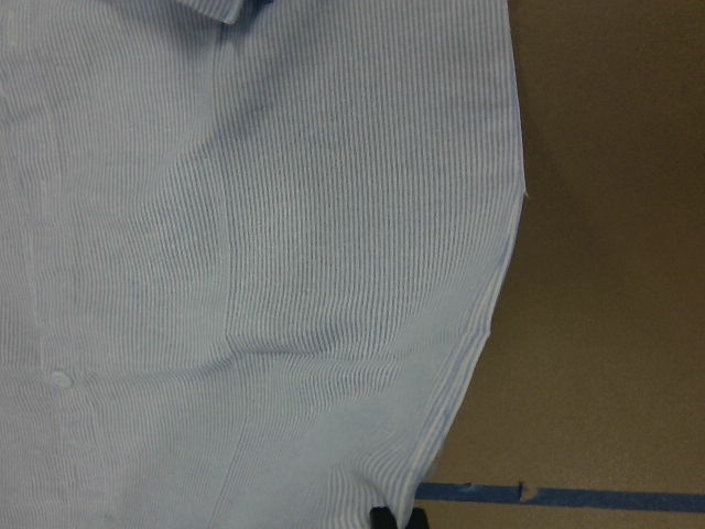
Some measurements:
- Estimate the distance between the camera and the spot at pixel (248, 18). (in m)
- 0.249 meters
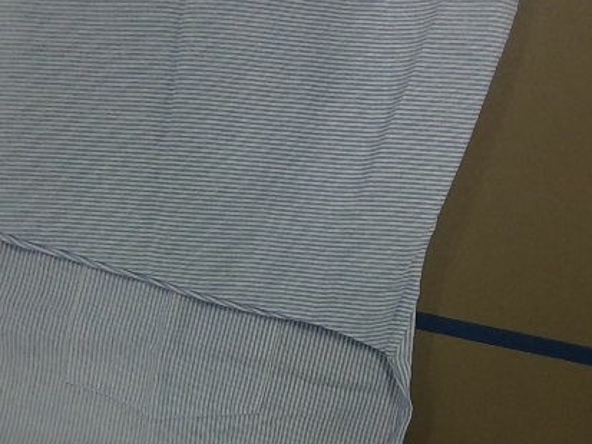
- Estimate the distance between the camera and the spot at pixel (75, 244). (in m)
- 0.367 meters
